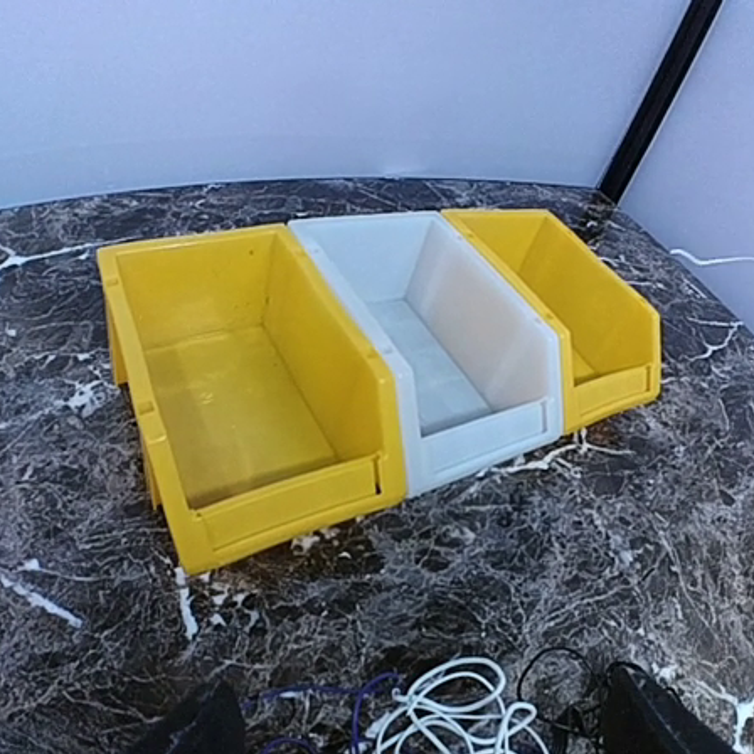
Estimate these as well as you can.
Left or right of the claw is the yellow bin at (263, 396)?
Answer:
left
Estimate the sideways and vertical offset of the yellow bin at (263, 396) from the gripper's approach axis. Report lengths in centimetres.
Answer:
Move the gripper 9.5 cm to the left and 4.9 cm down.
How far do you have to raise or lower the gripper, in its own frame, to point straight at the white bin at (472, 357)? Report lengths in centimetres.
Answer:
The up/down move of the end effector in its own frame that lines it up with the white bin at (472, 357) is 4.6 cm down.
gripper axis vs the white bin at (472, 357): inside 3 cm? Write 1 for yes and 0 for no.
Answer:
0
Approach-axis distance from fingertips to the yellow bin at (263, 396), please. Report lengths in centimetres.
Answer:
About 25.7 cm.
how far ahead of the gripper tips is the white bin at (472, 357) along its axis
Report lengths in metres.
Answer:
0.320 m from the fingertips.
